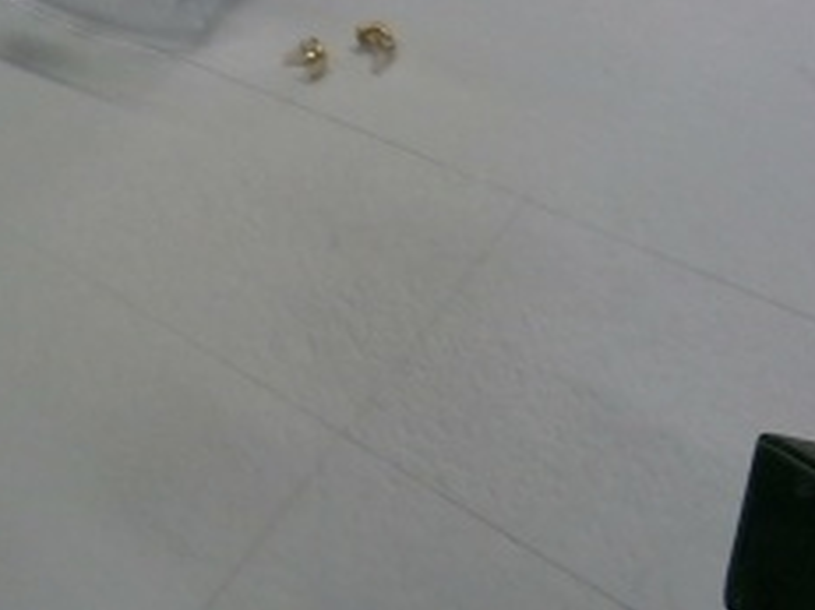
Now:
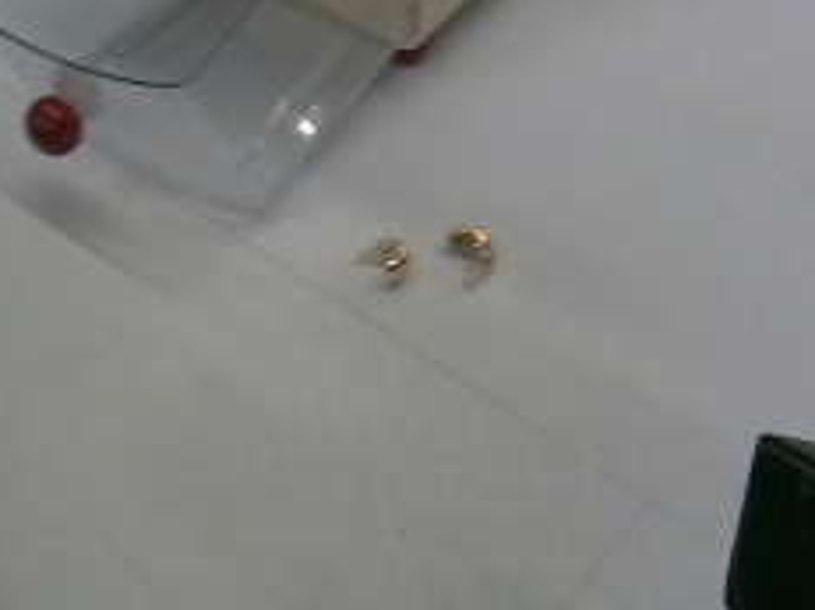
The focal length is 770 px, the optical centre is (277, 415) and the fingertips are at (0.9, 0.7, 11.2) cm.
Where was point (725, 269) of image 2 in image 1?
[580, 38]
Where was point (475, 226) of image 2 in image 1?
[378, 23]
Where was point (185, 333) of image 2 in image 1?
[144, 131]
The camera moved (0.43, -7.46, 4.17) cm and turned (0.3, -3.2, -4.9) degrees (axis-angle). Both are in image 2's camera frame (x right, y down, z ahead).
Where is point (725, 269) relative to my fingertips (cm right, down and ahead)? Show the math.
Match in image 1: (580, 38)
Lens distortion: small
Corrected for the turn = (580, 38) rotated by (-0.3, 3.2, 4.9) degrees = (662, 63)
Parallax in y = 63 - 269 = -206 px
Pixels from centre = 63 - 415 = -352 px
Depth = (focal length * move down - pixels from centre * move ahead) / parallax = (770 * (-7.46) - (-352) * 4.17) / (-206) = (-5744.2 - (-1467.84)) / (-206) = -4276.36 / (-206) = 20.8 cm
Right of the camera = (x - centre x) * depth / focal length = (725 - 277) * 20.8 / 770 = 12.1 cm
Down from the camera = (y - centre y) * depth / focal length = (269 - 415) * 20.8 / 770 = -3.9 cm
Offset = (right, down, depth) - fingertips = (12.1, -3.9, 20.8) - (0.9, 0.7, 11.2) = (11.2, -4.6, 9.6) cm
Would closing now pinch that exact spot? no
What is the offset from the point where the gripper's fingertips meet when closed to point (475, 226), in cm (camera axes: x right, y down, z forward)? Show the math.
Match in image 1: (378, 23)
Lens distortion: small
Corrected for the turn = (378, 23) rotated by (-0.3, 3.2, 4.9) degrees = (455, 36)
Parallax in y = 36 - 226 = -190 px
Pixels from centre = 36 - 415 = -379 px
Depth = (focal length * move down - pixels from centre * move ahead) / parallax = (770 * (-7.46) - (-379) * 4.17) / (-190) = (-5744.2 - (-1580.43)) / (-190) = -4163.77 / (-190) = 21.9 cm
Right of the camera = (x - centre x) * depth / focal length = (475 - 277) * 21.9 / 770 = 5.6 cm
Down from the camera = (y - centre y) * depth / focal length = (226 - 415) * 21.9 / 770 = -5.4 cm
Offset = (right, down, depth) - fingertips = (5.6, -5.4, 21.9) - (0.9, 0.7, 11.2) = (4.7, -6.1, 10.7) cm
Would closing now pinch that exact spot? no
